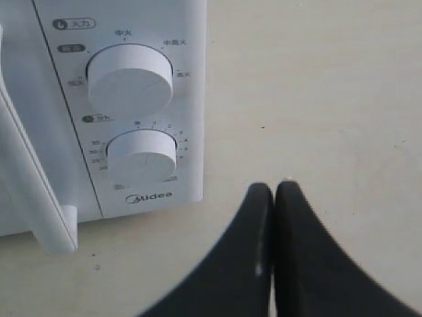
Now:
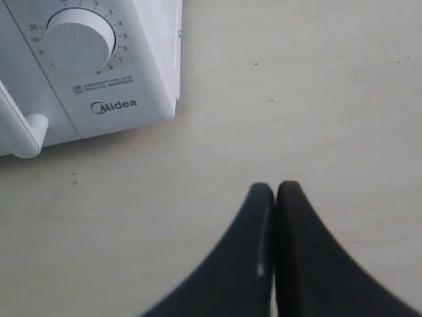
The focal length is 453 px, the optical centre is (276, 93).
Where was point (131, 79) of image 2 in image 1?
[175, 178]
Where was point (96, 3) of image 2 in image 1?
[169, 125]
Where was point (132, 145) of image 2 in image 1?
[151, 221]
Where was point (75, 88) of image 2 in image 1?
[116, 186]
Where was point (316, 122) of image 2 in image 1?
[331, 210]
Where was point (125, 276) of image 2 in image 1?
out of view
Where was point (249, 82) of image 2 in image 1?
[259, 150]
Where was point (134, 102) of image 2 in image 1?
[169, 194]
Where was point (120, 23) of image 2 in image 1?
[185, 140]
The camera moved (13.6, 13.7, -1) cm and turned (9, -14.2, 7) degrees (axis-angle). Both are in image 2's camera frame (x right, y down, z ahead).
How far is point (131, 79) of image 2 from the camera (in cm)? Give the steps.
Same point in image 1: (175, 178)
Lens distortion: small
Without the rotation = (175, 178) rotated by (-9, 14.2, -7) degrees = (303, 257)
Shift in y = 257 - 79 = 178 px
Pixels from centre = 257 - 93 = 164 px
Depth = (focal length * move down - pixels from centre * move ahead) / shift = (453 * 13.7 - 164 * (-1)) / 178 = (6206.1 - (-164)) / 178 = 6370.1 / 178 = 35.8 cm
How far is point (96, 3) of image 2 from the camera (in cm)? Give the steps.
Same point in image 1: (169, 125)
Lens distortion: small
Without the rotation = (169, 125) rotated by (-9, 14.2, -7) degrees = (291, 202)
Shift in y = 202 - 3 = 199 px
Pixels from centre = 202 - 93 = 109 px
Depth = (focal length * move down - pixels from centre * move ahead) / shift = (453 * 13.7 - 109 * (-1)) / 199 = (6206.1 - (-109)) / 199 = 6315.1 / 199 = 31.7 cm
